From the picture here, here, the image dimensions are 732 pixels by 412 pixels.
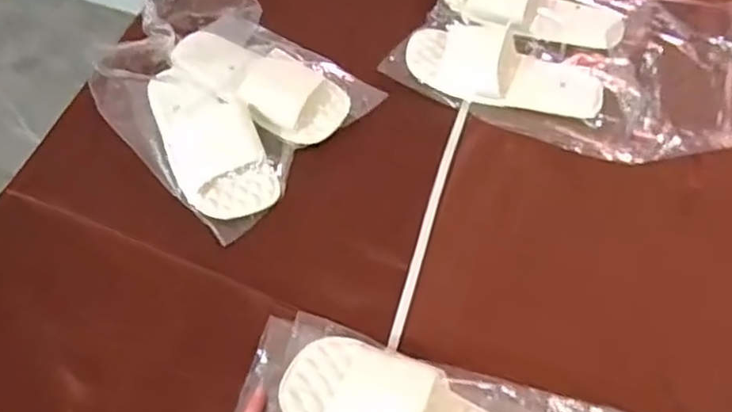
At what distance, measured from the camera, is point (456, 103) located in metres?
0.764

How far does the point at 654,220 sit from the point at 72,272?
0.599 metres

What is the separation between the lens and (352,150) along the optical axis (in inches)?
28.08

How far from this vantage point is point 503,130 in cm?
73.5

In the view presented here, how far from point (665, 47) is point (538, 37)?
0.147m

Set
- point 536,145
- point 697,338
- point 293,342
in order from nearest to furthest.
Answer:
point 293,342 → point 697,338 → point 536,145

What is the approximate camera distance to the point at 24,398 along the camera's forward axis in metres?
0.555

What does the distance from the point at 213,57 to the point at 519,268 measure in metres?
0.415

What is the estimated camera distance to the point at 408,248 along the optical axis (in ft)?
2.187

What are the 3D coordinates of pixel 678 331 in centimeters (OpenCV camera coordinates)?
(29.2, 11.6, 67.2)

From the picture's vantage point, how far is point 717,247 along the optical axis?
2.263 ft

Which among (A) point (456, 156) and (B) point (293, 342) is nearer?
(B) point (293, 342)

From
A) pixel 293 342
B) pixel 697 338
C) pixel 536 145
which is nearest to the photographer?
pixel 293 342

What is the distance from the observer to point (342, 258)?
2.171 feet

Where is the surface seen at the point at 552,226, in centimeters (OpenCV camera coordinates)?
(19.4, 1.9, 71.9)

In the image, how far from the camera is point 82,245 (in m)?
0.618

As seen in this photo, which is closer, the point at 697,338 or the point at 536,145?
the point at 697,338

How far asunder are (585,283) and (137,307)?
17.97 inches

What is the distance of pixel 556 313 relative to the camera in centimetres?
69.1

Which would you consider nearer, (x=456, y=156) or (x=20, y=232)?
(x=20, y=232)

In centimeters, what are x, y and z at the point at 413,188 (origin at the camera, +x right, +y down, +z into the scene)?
(4.9, -2.1, 70.0)

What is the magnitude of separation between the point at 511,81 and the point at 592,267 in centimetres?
23.0

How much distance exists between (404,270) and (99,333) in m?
0.306
